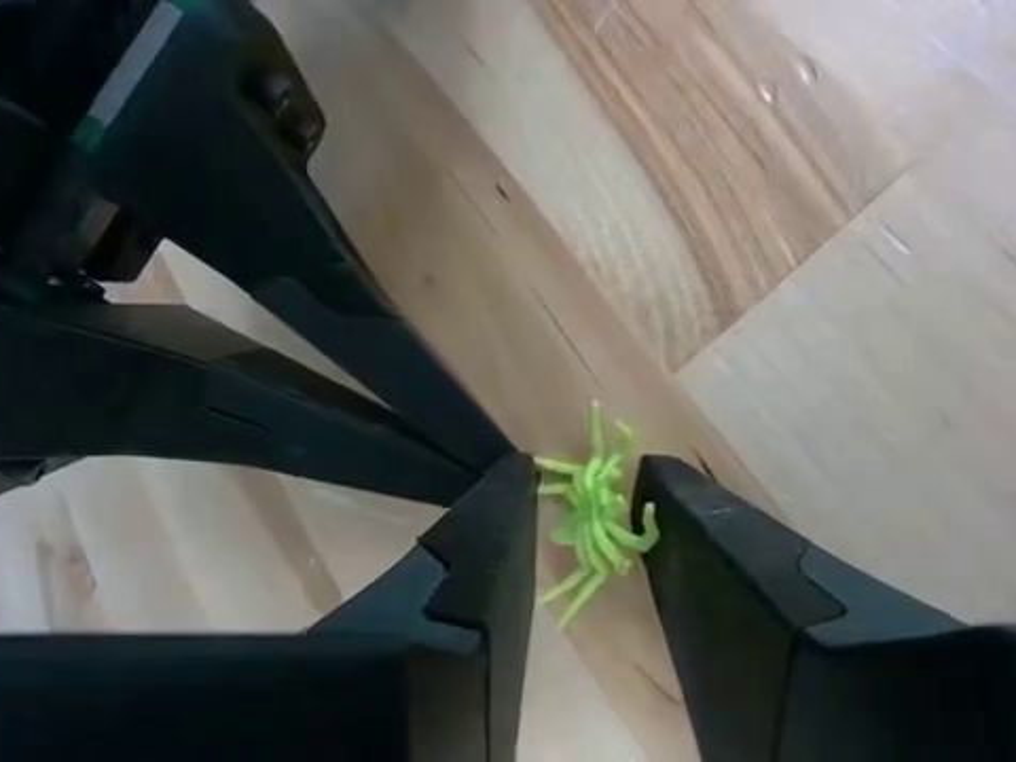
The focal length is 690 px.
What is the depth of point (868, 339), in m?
0.089
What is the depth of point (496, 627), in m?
0.063
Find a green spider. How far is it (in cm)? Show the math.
Pixel: (593, 528)
Edge pixels: (594, 405), (599, 587)
Span in the image = √((599 - 594)² + (587 - 405)²) = 182 px
Physical span ≈ 2.9 cm
Distance = focal length × physical span / span in the image = 690 × 2.9 / 182 = 11.0 cm
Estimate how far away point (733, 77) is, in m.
0.096
